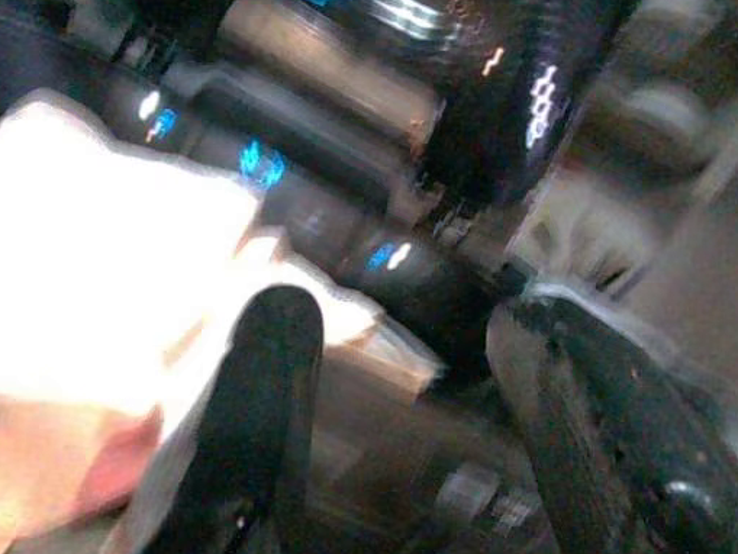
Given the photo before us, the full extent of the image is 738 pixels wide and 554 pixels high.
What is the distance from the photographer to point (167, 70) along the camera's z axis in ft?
1.959

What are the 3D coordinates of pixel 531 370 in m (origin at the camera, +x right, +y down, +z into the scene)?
(0.023, 0.013, 0.083)

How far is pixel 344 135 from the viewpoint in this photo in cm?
62.1

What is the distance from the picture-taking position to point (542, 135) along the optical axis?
565mm

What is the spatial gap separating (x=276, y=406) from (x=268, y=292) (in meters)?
0.023

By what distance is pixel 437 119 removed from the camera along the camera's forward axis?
58.8 cm

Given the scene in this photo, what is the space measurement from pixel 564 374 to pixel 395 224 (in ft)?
1.851

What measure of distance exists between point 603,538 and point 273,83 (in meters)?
0.602

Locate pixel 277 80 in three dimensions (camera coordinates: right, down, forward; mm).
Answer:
(-95, -204, 605)

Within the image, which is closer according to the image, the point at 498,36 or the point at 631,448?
the point at 631,448

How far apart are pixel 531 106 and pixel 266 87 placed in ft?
0.881

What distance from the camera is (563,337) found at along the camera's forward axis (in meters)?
0.079

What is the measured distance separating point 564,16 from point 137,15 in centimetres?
42.1

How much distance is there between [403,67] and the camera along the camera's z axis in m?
0.570

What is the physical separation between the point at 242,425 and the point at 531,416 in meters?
0.041

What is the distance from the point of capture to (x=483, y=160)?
59.1 centimetres

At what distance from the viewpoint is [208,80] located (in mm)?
601

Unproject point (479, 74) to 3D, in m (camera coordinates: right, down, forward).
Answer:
(0.106, -0.195, 0.565)

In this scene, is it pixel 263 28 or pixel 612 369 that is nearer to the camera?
pixel 612 369

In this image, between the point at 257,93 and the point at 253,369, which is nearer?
the point at 253,369

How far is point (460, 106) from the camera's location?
22.69 inches
